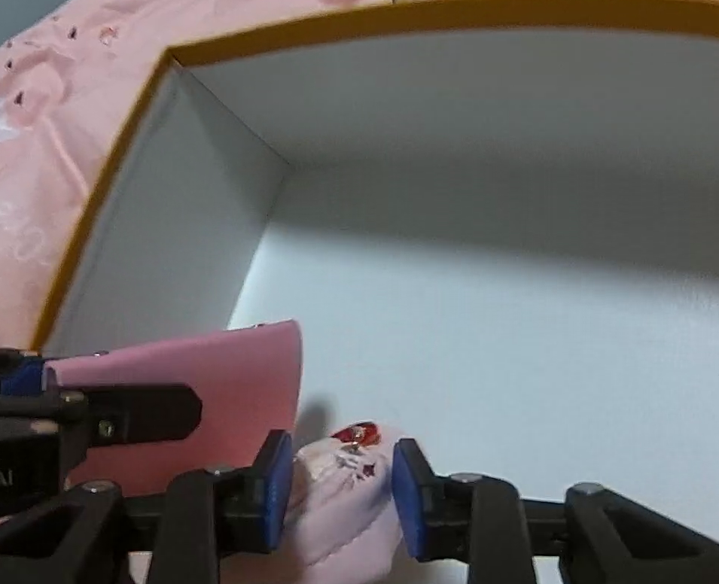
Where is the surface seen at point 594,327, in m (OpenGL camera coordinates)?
(0.104, -0.015, -0.235)

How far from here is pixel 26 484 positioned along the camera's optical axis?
0.104 meters

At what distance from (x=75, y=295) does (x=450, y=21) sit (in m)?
0.191

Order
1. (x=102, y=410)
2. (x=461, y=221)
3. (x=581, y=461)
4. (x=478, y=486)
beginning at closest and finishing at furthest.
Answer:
(x=478, y=486) < (x=102, y=410) < (x=581, y=461) < (x=461, y=221)

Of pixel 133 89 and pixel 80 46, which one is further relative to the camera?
pixel 80 46

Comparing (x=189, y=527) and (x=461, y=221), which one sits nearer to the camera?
(x=189, y=527)

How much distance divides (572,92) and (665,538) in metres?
0.182

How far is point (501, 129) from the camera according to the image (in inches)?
9.66

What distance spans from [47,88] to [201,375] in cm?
46.2

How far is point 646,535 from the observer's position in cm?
7.3

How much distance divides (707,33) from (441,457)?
20.0 centimetres

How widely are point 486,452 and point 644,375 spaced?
76 millimetres

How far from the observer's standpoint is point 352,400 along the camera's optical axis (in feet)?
0.886

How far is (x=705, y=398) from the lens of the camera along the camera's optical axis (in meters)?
0.198

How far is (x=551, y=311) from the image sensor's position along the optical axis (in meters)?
0.248

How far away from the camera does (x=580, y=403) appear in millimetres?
223

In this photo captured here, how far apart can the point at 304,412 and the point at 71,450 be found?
15.9cm

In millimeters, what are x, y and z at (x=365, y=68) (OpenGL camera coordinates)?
(3, 99, -235)

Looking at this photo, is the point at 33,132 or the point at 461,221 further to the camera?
the point at 33,132

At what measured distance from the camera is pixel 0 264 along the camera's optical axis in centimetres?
29.5

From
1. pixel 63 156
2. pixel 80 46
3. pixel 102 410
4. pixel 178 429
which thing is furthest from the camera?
pixel 80 46

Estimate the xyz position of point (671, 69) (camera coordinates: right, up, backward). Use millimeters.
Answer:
(112, 81, -169)

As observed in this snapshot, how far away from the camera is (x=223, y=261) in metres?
0.311
